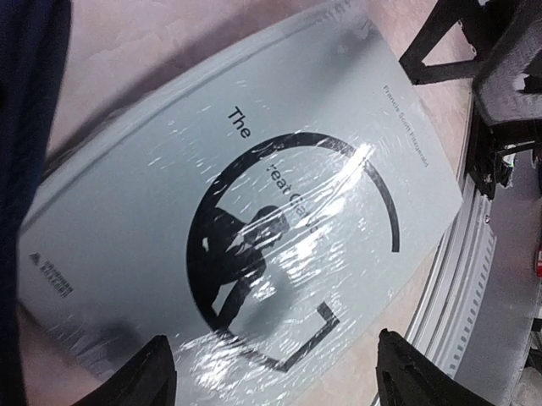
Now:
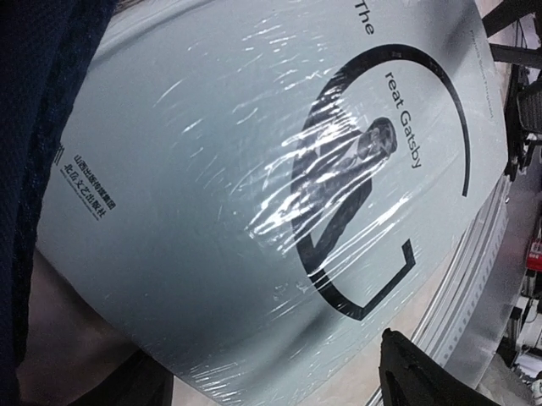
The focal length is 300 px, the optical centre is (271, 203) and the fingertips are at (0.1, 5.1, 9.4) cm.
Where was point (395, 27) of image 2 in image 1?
[275, 121]
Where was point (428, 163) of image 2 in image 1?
[335, 232]
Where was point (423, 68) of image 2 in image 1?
[314, 149]
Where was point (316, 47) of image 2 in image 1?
[194, 165]
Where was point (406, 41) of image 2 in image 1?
[288, 129]
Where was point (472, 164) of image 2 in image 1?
[401, 219]
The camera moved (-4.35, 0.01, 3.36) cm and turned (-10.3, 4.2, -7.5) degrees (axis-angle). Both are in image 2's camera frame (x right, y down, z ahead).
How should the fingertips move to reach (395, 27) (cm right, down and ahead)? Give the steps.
Match in image 1: (275, 121)
Lens distortion: too large to triangulate
Estimated depth ≈ 8.7 cm
Right of the camera ≈ 4.4 cm
Down from the camera ≈ -6.2 cm
Offset = (right, down, depth) - fingertips = (4.4, -6.2, 8.7) - (0.1, 5.1, 9.4) = (4.3, -11.3, -0.7) cm
If I closed now, would that point be between the fingertips? no
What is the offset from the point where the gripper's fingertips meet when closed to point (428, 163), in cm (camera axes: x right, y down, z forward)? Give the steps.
Match in image 1: (335, 232)
Lens distortion: too large to triangulate
Estimated depth ≈ 11.1 cm
Right of the camera ≈ 6.5 cm
Down from the camera ≈ -1.6 cm
Offset = (right, down, depth) - fingertips = (6.5, -1.6, 11.1) - (0.1, 5.1, 9.4) = (6.4, -6.7, 1.7) cm
If I closed now, would that point be between the fingertips? no
